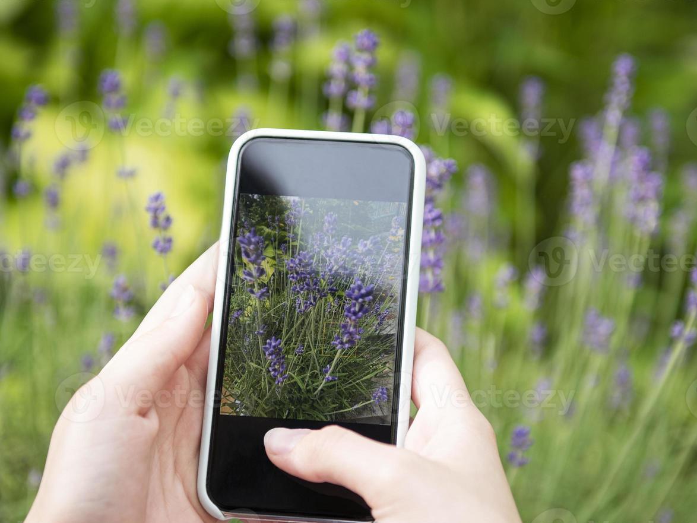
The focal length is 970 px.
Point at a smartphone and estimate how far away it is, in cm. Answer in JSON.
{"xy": [310, 313], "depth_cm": 37.3}
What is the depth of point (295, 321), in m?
0.373
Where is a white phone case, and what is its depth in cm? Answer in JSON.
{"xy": [223, 279], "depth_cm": 37.5}
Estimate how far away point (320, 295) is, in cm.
37.2
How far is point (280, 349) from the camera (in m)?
0.372
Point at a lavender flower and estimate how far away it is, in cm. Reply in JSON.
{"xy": [362, 75], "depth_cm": 41.3}
